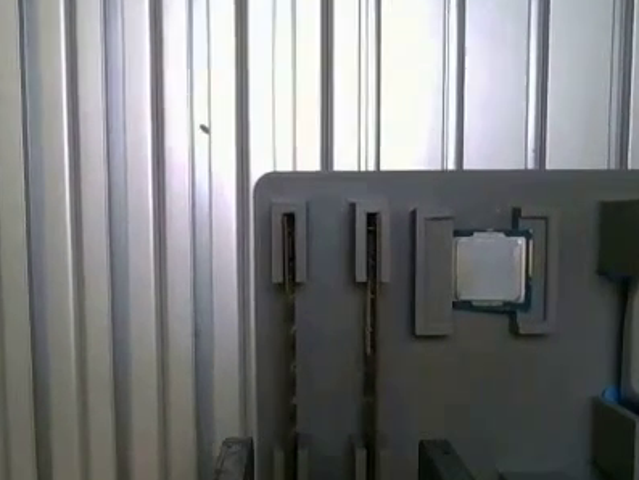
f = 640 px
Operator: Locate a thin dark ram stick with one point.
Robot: <290, 358>
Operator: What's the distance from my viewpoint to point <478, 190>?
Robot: 29.6 centimetres
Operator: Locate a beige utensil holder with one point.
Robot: No beige utensil holder visible
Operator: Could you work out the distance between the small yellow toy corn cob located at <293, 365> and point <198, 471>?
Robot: Small yellow toy corn cob not found
